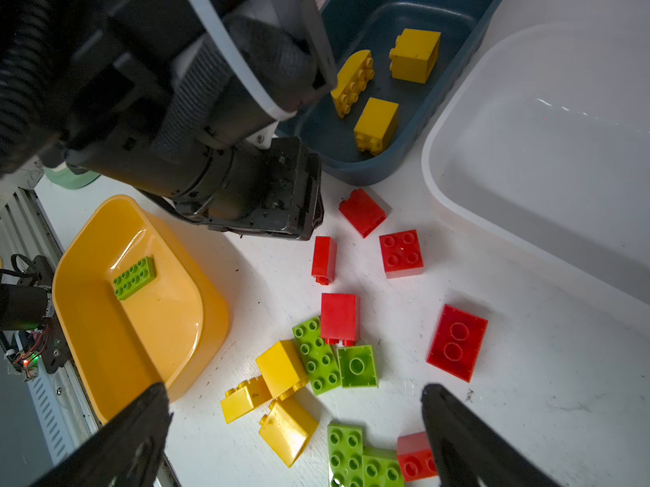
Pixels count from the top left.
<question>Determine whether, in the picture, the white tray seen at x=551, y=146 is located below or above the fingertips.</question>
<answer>Above.</answer>
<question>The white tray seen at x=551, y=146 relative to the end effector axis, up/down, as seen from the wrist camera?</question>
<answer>Up 0.051 m.</answer>
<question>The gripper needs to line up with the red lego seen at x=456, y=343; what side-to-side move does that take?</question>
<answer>Right 0.136 m.</answer>
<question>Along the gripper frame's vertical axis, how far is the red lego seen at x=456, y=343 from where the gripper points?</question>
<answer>Down 0.081 m.</answer>
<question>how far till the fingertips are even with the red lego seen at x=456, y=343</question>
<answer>About 0.103 m.</answer>
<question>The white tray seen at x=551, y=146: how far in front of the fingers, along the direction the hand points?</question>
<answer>About 0.196 m.</answer>
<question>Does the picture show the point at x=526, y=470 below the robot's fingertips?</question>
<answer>Yes.</answer>
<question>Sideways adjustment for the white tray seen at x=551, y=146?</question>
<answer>Right 0.236 m.</answer>
